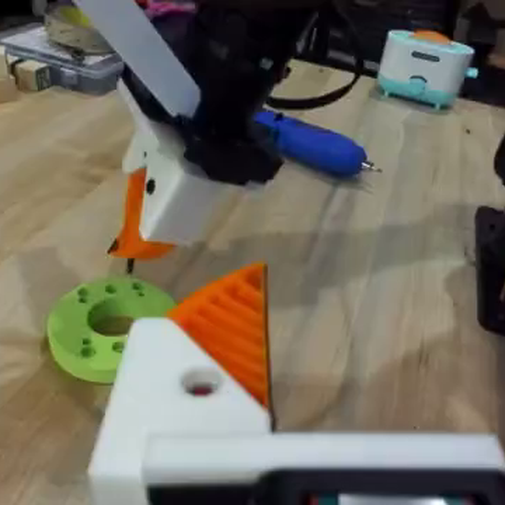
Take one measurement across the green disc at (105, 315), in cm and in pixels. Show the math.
Actual span ~ 8.3 cm
Edge pixels: (63, 369), (135, 279)
Span in pixels = sqrt((135 - 63)**2 + (369 - 279)**2) = 115 px
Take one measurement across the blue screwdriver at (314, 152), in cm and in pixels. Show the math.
Actual span ~ 4.4 cm
Edge pixels: (310, 167), (322, 129)
Span in pixels = sqrt((322 - 310)**2 + (167 - 129)**2) = 40 px
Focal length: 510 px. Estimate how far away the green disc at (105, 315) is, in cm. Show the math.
Depth = focal length * actual span / span in pixels = 510 * 8.3 / 115 = 36.8 cm
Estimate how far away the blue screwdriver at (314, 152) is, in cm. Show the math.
Depth = focal length * actual span / span in pixels = 510 * 4.4 / 40 = 56.1 cm
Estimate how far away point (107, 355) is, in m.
0.326
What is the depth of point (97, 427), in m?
0.307
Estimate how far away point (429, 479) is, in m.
0.098
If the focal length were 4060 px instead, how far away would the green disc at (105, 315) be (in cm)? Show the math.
Depth = focal length * actual span / span in pixels = 4060 * 8.3 / 115 = 293.0 cm
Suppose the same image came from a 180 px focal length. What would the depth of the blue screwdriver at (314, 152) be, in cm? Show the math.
Depth = focal length * actual span / span in pixels = 180 * 4.4 / 40 = 19.8 cm
